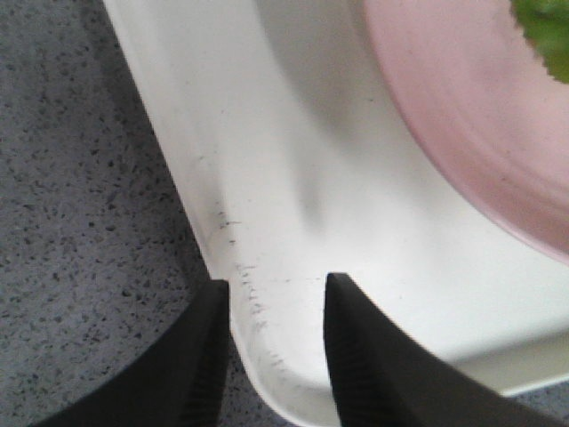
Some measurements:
Operator: Tell me the distance from the viewpoint to point <318, 337>. Answer in inches. Round it. Digits only.
Robot: 7
Operator: Could you estimate how far point <312, 277> is from the camera? Answer in inches. Round it. Digits only.
Robot: 6
Operator: Measure how far point <557, 353> and point <276, 141> are from each other. Answer in inches. Round it. Digits only.
Robot: 5
Operator: Could you figure out which of point <475, 399> and point <557, 353> is farther away?
Robot: point <557, 353>
Operator: Please tell me the depth of point <307, 92> as seen from the camera. Answer in inches. Round it. Digits only.
Robot: 6
Operator: What's the depth to point <314, 392>? Answer in inches. Round it. Digits only.
Robot: 7
Operator: Give me the range from the camera to point <276, 141>. Answer in inches. Round it. Digits only.
Robot: 6
Operator: Using depth, how far is point <318, 337> from point <475, 399>? Answer in inches. Round it. Digits only.
Robot: 4
